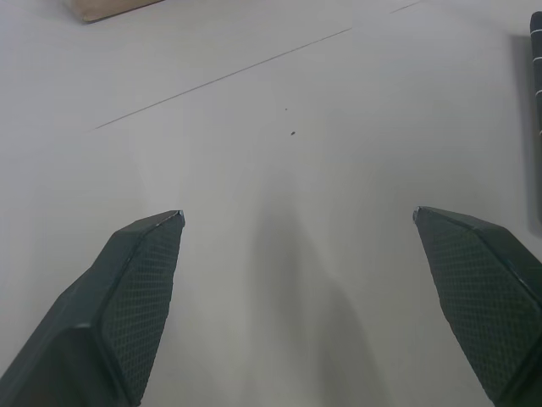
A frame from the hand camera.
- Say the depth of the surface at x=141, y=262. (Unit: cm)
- It's about 6.9 centimetres away.
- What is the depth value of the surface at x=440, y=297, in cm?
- Estimated at 8.6 centimetres.
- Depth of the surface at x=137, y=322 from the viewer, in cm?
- 6.7 centimetres, roughly.
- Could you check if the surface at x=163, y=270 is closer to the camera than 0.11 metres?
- yes
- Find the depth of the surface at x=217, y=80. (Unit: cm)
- Approximately 24.7 centimetres.
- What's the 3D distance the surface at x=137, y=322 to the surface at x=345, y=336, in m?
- ~0.088 metres
